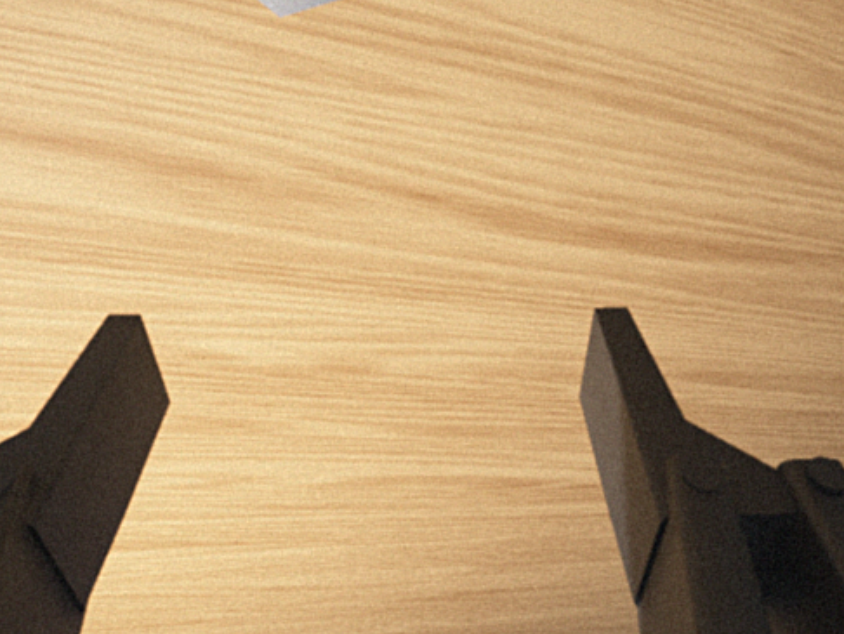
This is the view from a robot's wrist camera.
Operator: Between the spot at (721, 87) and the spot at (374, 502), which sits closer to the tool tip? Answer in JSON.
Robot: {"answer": "spot at (721, 87)"}
